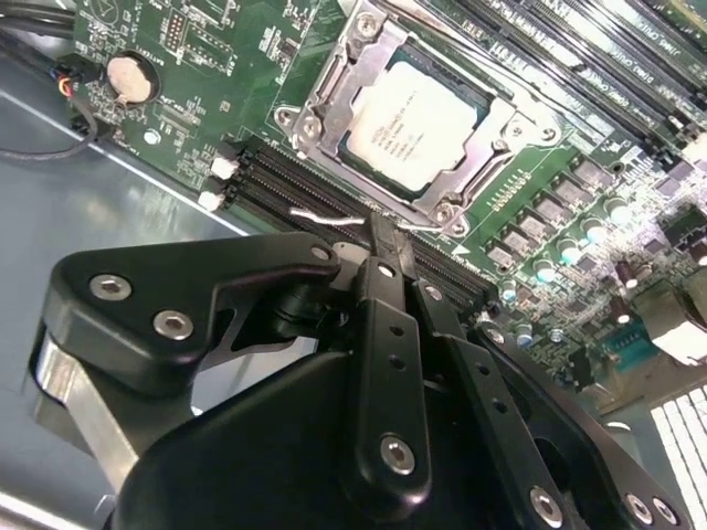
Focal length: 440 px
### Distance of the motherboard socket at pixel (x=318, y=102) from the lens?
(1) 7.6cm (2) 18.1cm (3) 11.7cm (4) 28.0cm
2

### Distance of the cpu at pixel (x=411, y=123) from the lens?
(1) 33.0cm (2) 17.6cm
2

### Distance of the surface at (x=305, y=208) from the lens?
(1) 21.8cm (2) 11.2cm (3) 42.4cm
1

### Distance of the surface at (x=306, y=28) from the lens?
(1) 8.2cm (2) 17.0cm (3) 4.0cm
2

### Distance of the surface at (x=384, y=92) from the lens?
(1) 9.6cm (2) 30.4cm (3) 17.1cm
3

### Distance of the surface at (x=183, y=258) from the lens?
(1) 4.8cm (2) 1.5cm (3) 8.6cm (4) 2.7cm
3

